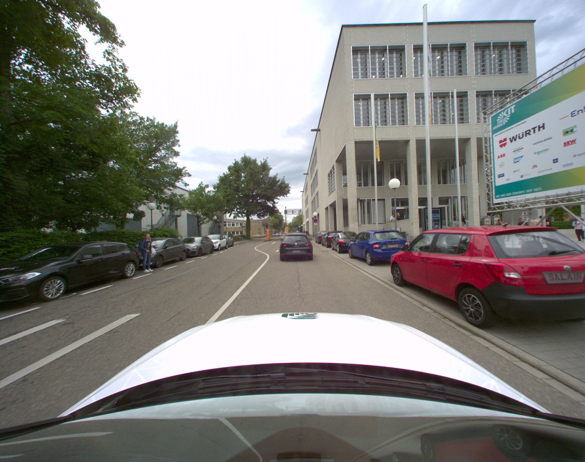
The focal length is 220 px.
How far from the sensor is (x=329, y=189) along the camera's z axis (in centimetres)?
2987

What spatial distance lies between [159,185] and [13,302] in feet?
47.1

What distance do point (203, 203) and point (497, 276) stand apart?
28.8m

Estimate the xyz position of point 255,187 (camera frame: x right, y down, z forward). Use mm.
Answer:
(-8098, -8289, 43194)

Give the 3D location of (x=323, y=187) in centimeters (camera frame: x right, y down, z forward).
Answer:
(422, -664, 3494)

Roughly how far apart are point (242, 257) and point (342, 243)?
6.30 meters

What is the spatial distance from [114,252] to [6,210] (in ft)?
13.7

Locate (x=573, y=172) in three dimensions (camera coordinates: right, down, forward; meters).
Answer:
(6.89, -1.42, 5.45)

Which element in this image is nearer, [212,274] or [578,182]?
[578,182]

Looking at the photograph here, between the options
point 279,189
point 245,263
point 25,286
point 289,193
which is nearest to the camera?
point 25,286

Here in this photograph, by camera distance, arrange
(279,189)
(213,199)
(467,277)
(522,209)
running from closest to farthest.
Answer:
(467,277), (522,209), (213,199), (279,189)

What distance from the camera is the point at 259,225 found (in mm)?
66999

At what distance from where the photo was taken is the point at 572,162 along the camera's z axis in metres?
5.47

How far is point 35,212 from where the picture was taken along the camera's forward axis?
1008cm

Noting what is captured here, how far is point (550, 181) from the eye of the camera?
19.4ft

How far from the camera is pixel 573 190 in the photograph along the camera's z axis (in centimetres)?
546

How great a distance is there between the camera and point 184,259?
1345 cm

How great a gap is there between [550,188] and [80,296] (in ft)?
43.2

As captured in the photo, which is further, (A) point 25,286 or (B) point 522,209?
(B) point 522,209

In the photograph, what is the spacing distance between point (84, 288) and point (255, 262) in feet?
20.1

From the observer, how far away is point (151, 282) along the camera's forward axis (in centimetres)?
734

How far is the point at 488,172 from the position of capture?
7.63m

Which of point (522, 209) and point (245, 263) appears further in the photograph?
point (245, 263)
